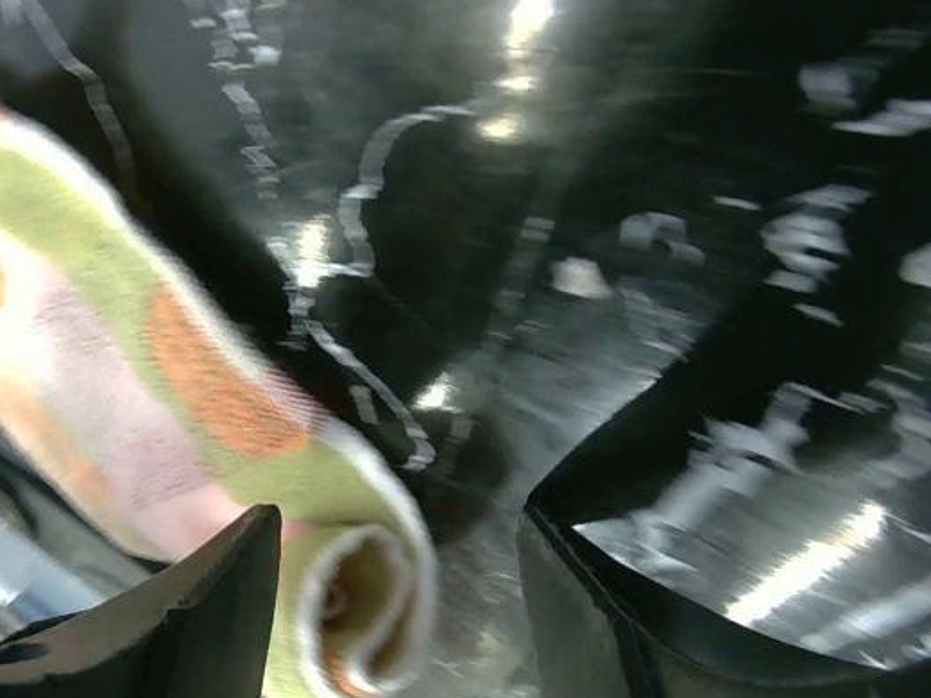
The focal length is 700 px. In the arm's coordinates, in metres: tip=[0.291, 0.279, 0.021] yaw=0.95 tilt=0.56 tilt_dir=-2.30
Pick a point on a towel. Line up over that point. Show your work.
Towel: pixel (18, 272)
Where the gripper would land: (404, 511)
Gap right in the image ≈ -0.108 m
Gap up in the image ≈ 0.026 m
Image right, in the arm's axes = (cos(yaw), sin(yaw)) = (cos(0.95), sin(0.95)) = (0.582, 0.813)
Image up, in the arm's axes = (-sin(yaw), cos(yaw)) = (-0.813, 0.582)
Move = gap right * image right + gap up * image up = -0.108 * (0.582, 0.813) + 0.026 * (-0.813, 0.582) = (-0.084, -0.073) m
New position = tip + move = (0.291, 0.279) + (-0.084, -0.073) = (0.207, 0.206) m
Distance to move = sqrt((-0.084)^2 + (-0.073)^2) = 0.111 m
Lined up before moving (within 0.02 m)? 0.111 >= 0.02, so no
